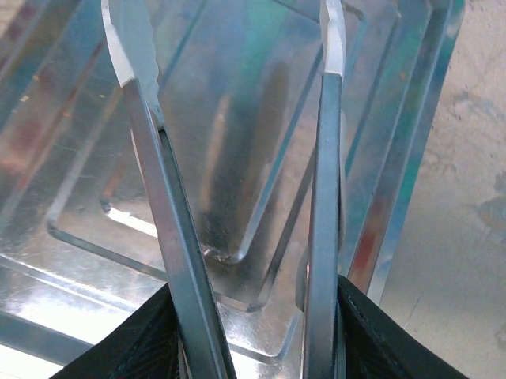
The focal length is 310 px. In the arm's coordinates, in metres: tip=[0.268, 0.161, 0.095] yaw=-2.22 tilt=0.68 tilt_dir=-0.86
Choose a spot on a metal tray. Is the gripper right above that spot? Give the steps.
Metal tray: at (237, 118)
Where the gripper would land: (233, 270)
Error right in the image: about 0.001 m
Error up in the image: about 0.094 m
Image right, in the arm's axes = (cos(yaw), sin(yaw)) = (cos(-2.22), sin(-2.22)) = (-0.605, -0.797)
Image up, in the arm's axes = (-sin(yaw), cos(yaw)) = (0.797, -0.605)
Move = error right * image right + error up * image up = 0.001 * (-0.605, -0.797) + 0.094 * (0.797, -0.605) = (0.074, -0.058) m
Target = tip + move = (0.268, 0.161) + (0.074, -0.058) = (0.342, 0.103) m
Distance to move = sqrt(0.074^2 + (-0.058)^2) = 0.094 m
Lined up (within 0.02 m)? 0.094 >= 0.02, so no
